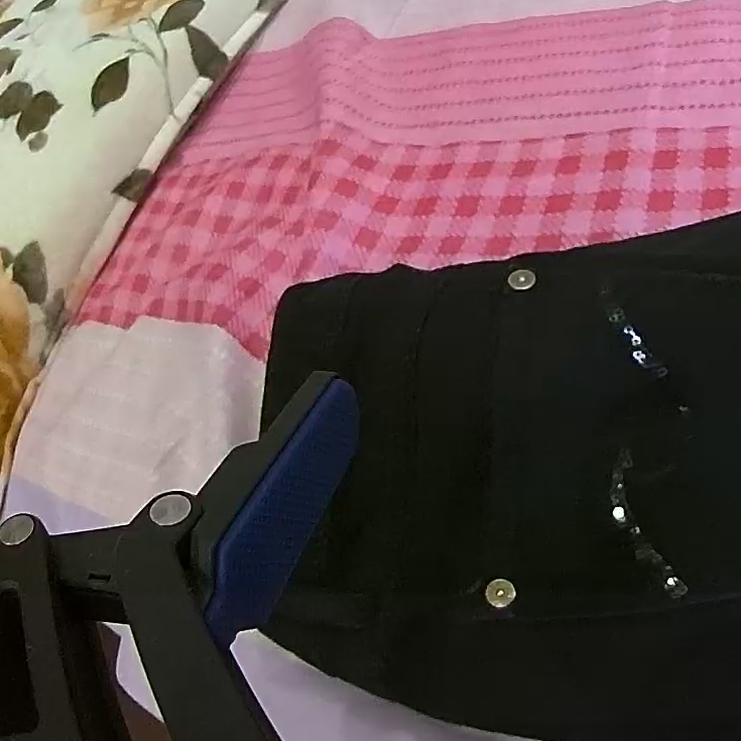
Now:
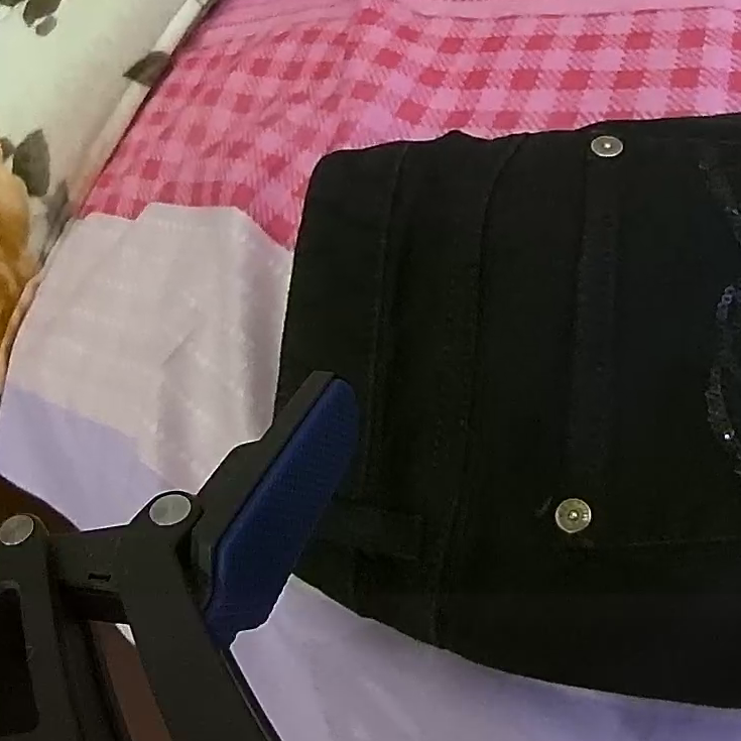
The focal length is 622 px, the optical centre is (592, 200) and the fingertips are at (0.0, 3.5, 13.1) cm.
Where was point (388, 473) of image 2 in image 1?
[338, 561]
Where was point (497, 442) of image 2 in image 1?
[431, 533]
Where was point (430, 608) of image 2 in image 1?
[380, 668]
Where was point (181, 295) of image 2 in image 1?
[169, 405]
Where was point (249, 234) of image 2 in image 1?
[228, 350]
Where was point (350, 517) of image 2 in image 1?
[308, 596]
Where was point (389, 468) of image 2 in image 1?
[339, 557]
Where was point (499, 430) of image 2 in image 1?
[432, 524]
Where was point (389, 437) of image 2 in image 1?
[341, 529]
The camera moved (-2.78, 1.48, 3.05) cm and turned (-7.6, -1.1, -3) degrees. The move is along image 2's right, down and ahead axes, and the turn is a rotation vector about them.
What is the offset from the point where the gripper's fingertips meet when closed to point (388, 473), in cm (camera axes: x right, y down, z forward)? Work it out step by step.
Match in image 1: (338, 561)
Lens distortion: too large to triangulate
Estimated depth ≈ 15.9 cm
Right of the camera ≈ -5.8 cm
Down from the camera ≈ 7.8 cm
Offset = (right, down, depth) − fingertips = (-5.8, 7.8, 15.9) − (0.0, 3.5, 13.1) = (-5.8, 4.3, 2.8) cm
Is that point where the fingertips would close? no
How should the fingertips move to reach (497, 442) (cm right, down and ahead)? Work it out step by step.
Match in image 1: (431, 533)
Lens distortion: too large to triangulate
Estimated depth ≈ 16.3 cm
Right of the camera ≈ -2.6 cm
Down from the camera ≈ 6.7 cm
Offset = (right, down, depth) − fingertips = (-2.6, 6.7, 16.3) − (0.0, 3.5, 13.1) = (-2.6, 3.2, 3.2) cm
Is that point where the fingertips would close? no
